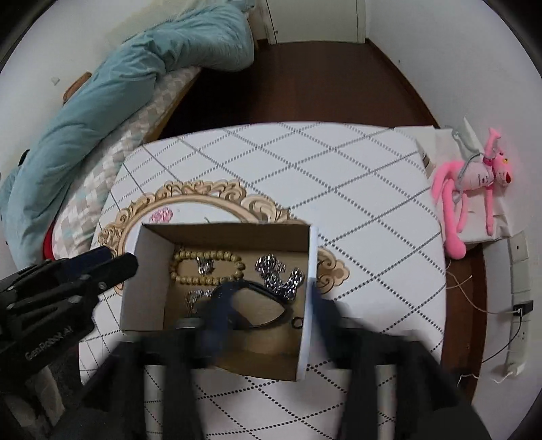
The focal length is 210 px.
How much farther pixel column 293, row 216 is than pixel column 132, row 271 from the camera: one hundred seventeen millimetres.
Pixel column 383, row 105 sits eight hundred sixty-five millimetres from the camera.
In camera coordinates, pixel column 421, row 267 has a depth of one hundred eighty-seven millimetres.
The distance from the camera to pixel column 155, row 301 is two hundred nine millimetres.
